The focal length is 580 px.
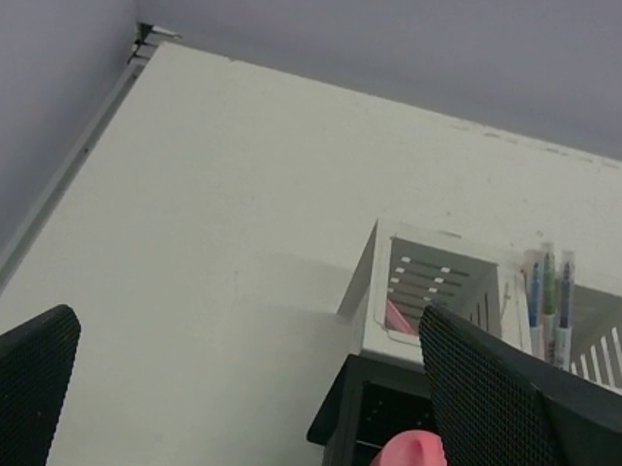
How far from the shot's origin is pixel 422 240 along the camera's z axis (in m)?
0.40

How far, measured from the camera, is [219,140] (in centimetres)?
61.5

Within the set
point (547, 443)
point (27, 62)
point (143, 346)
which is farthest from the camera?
point (27, 62)

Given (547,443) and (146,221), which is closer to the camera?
(547,443)

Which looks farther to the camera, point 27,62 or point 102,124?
point 102,124

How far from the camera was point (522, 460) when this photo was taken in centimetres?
9.1

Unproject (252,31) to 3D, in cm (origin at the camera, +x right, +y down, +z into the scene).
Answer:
(-7.5, -25.4, 72.4)

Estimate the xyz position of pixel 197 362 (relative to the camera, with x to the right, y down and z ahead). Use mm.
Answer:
(-90, 103, 447)

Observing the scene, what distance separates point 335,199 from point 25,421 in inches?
19.29

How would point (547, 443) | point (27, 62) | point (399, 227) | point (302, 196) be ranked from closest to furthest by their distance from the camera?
point (547, 443)
point (399, 227)
point (27, 62)
point (302, 196)

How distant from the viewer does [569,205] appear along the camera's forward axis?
25.67 inches

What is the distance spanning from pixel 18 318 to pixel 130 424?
0.13m

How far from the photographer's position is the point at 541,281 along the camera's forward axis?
1.242 feet

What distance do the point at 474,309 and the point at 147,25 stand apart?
567mm

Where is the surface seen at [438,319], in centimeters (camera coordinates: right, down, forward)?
(2.9, 2.0, 13.2)

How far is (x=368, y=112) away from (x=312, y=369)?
349 millimetres

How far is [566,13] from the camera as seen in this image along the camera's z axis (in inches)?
25.38

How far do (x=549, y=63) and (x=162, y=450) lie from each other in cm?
59.7

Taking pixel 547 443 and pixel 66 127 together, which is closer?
pixel 547 443

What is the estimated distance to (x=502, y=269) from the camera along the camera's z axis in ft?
1.29

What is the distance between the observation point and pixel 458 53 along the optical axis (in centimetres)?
69.9

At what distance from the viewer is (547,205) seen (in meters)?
0.65

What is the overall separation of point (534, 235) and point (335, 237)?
0.705 ft
